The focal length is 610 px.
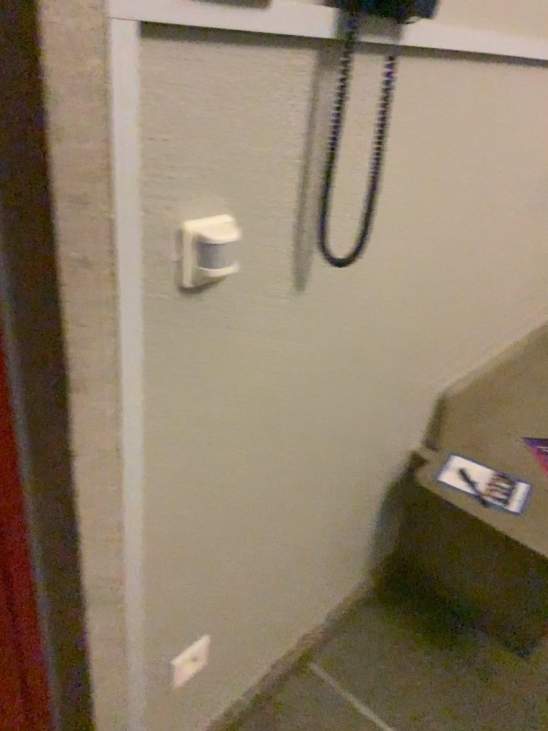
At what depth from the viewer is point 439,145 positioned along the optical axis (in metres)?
1.10

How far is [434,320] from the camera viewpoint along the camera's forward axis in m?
1.39

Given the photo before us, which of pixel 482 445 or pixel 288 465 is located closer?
pixel 288 465

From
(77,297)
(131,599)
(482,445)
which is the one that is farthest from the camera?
(482,445)

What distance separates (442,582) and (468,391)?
0.55m

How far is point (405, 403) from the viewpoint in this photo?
146cm

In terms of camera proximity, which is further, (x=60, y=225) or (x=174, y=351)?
(x=174, y=351)

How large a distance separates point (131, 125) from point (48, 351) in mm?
248

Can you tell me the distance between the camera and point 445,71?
3.37 ft

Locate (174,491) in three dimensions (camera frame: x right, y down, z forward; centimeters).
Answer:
(-15, 20, 91)

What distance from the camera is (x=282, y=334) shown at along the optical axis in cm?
97

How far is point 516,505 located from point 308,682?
666mm

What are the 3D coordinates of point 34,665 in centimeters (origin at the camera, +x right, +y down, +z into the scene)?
(-35, 45, 89)

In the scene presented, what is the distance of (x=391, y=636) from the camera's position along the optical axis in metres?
1.63

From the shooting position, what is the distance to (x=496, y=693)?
1.51 m

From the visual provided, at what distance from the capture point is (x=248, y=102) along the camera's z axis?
0.73m

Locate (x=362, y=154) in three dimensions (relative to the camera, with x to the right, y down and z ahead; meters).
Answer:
(0.14, -0.31, 0.94)

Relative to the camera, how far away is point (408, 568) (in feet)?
5.89

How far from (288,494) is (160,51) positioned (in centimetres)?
83

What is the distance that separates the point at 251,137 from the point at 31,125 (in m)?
0.29

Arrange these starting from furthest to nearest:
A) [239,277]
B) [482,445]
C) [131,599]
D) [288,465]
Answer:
[482,445] → [288,465] → [131,599] → [239,277]

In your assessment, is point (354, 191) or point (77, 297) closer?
point (77, 297)

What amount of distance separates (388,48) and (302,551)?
3.28ft
